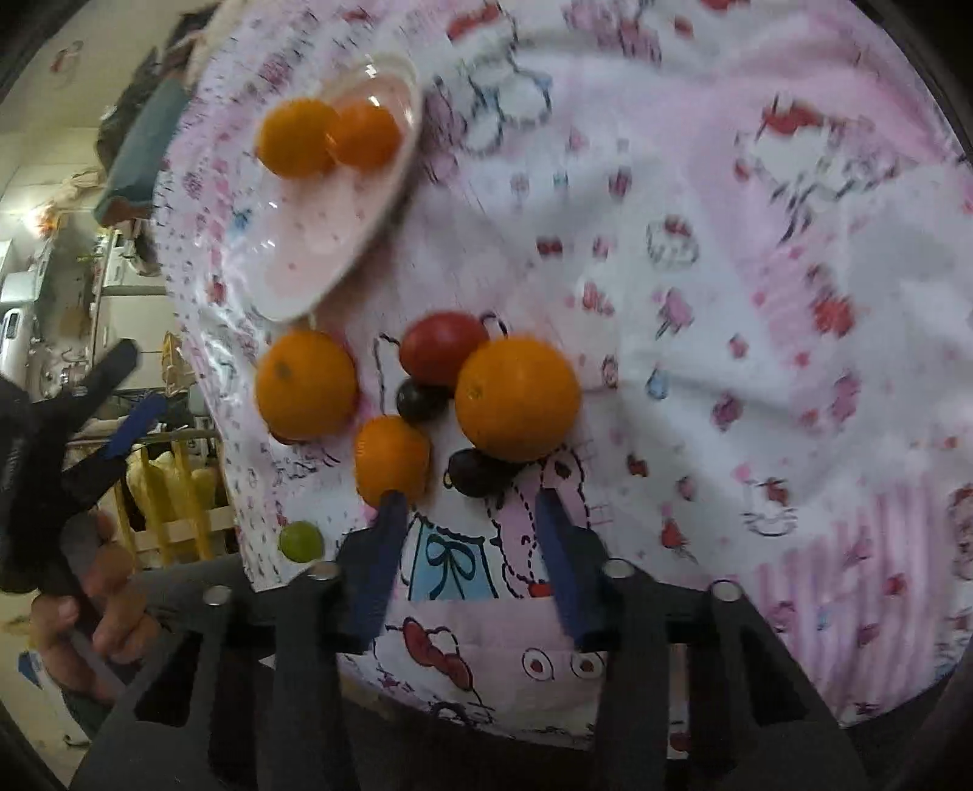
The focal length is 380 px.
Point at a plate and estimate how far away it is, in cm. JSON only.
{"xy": [309, 232], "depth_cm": 23.6}
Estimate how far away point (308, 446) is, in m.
0.235
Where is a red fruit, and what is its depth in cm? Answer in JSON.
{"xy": [437, 344], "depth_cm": 14.1}
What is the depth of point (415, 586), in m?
0.167
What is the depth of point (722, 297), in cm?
8.7
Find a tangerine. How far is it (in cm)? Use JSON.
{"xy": [518, 391], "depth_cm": 11.3}
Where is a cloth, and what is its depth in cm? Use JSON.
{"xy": [724, 201], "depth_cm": 8.5}
